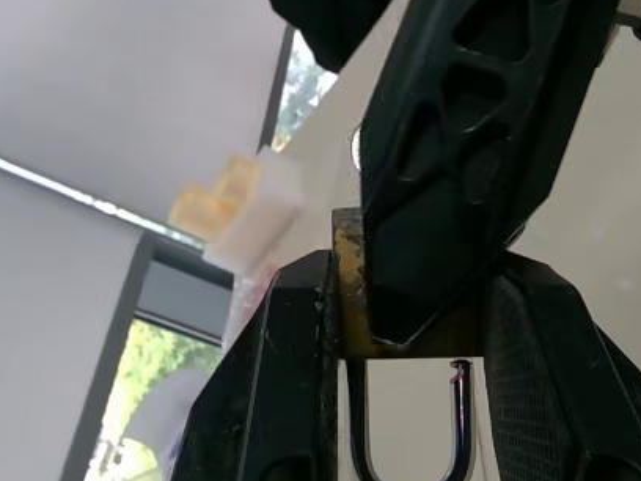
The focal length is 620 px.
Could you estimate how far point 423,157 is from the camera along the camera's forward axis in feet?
0.280

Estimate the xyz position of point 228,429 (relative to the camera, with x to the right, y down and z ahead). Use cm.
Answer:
(-0.9, 1.9, 6.4)

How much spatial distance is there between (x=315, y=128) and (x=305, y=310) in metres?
0.689

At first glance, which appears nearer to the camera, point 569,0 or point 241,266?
point 569,0

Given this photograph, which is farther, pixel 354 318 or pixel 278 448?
pixel 354 318

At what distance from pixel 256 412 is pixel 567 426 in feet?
0.102

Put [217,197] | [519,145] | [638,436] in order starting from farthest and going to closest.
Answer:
[217,197] > [519,145] > [638,436]

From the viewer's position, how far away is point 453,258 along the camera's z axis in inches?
3.27

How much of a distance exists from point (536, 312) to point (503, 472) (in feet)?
0.077

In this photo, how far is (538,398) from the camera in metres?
0.068

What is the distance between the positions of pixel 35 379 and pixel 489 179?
0.877m

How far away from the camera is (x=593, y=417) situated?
0.061 metres

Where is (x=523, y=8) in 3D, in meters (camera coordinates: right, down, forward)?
(0.027, -0.030, 0.079)

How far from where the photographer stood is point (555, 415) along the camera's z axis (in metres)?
0.063

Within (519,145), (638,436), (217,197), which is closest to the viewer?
(638,436)

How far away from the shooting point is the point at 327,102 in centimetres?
74.4

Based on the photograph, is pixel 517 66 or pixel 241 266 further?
pixel 241 266

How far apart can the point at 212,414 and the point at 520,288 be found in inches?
1.52

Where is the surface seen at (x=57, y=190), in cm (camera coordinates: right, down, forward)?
(-40.8, -7.7, 97.5)

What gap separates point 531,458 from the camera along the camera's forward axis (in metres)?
0.070

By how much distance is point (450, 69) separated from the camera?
81 millimetres

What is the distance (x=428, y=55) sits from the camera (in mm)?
81

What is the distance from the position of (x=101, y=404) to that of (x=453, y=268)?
0.863 m
